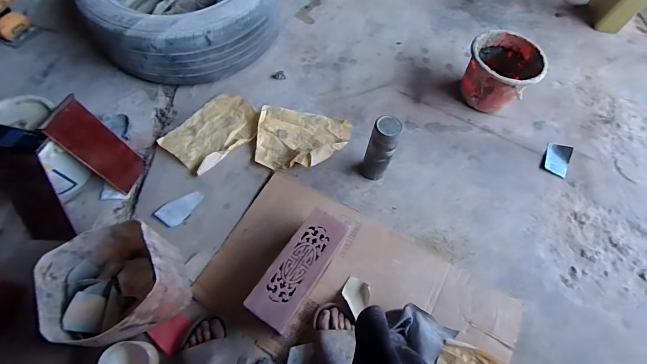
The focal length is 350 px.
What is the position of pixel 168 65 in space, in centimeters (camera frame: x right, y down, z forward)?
(-44.6, -33.7, 100.7)

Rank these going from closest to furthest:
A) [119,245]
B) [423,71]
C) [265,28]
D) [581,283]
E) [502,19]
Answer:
[119,245]
[581,283]
[265,28]
[423,71]
[502,19]

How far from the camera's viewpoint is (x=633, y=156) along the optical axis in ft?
3.51

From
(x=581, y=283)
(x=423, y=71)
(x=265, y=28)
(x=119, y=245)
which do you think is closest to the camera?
(x=119, y=245)

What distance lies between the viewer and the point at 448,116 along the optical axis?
1.11 m

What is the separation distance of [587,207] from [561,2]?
914mm

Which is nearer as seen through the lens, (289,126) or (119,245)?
(119,245)

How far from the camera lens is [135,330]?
28.21 inches

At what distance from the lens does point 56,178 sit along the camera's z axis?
0.85m

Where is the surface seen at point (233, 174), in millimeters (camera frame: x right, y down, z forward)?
(-248, -20, 965)

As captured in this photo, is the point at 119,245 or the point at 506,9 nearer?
the point at 119,245

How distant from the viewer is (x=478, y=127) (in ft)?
3.60

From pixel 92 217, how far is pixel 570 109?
1472 millimetres

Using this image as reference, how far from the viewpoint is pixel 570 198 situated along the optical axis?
994mm

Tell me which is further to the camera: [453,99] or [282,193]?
[453,99]

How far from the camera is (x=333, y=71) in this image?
1.15 metres

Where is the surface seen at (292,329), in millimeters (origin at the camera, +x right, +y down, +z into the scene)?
(-68, 329, 780)

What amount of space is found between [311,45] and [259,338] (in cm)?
92.0

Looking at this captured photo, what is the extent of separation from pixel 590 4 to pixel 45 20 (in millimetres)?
1998

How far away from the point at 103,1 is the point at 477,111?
1.14 metres

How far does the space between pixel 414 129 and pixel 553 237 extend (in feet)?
1.58

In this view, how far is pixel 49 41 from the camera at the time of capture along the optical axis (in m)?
1.21

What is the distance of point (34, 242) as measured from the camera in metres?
0.84
